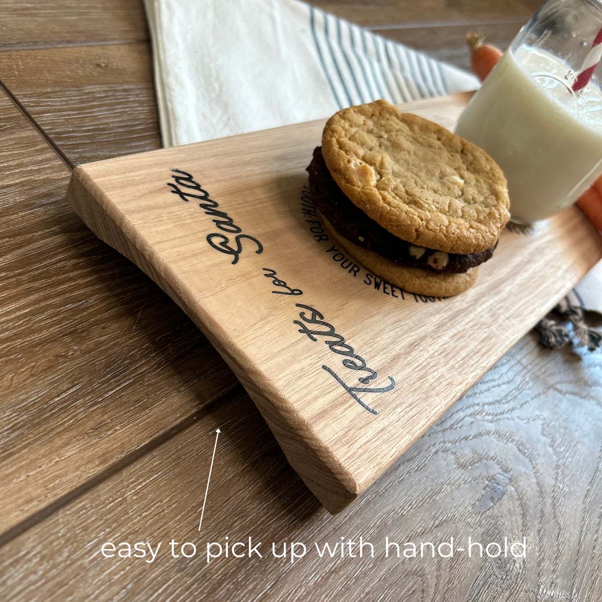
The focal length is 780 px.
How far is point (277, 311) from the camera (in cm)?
27.6
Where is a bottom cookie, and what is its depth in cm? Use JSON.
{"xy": [406, 272], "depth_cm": 31.2}
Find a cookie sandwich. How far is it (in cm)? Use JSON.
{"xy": [408, 198], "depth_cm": 29.9}
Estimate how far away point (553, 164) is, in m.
0.360
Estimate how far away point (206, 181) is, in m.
0.306
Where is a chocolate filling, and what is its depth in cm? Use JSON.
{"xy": [375, 231], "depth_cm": 30.2}
